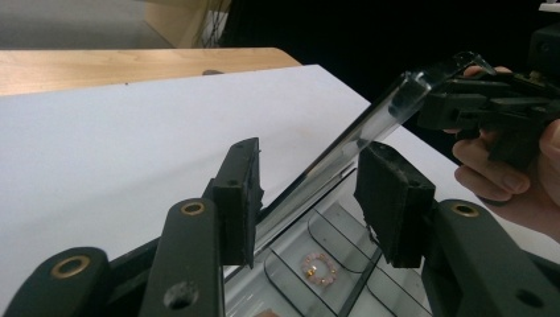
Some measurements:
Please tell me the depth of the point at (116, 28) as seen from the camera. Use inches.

60.9 in

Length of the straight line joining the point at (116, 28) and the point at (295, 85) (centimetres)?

153.2 cm

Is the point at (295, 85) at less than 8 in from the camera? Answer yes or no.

no

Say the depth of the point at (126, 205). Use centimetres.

19.5 cm

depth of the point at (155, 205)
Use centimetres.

20.4 cm

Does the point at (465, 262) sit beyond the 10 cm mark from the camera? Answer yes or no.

no

